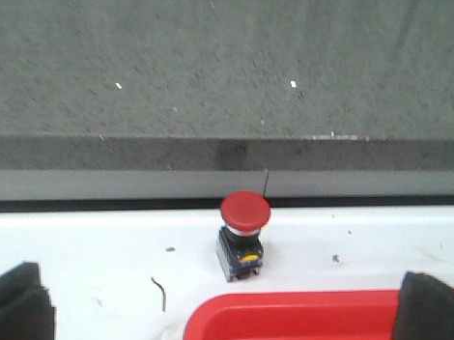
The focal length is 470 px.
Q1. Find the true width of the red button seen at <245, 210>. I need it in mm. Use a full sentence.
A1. Measured across, the red button seen at <245, 210> comes to 36 mm.

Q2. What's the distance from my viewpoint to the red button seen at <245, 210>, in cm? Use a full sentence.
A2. The camera sees the red button seen at <245, 210> at a depth of 35.7 cm.

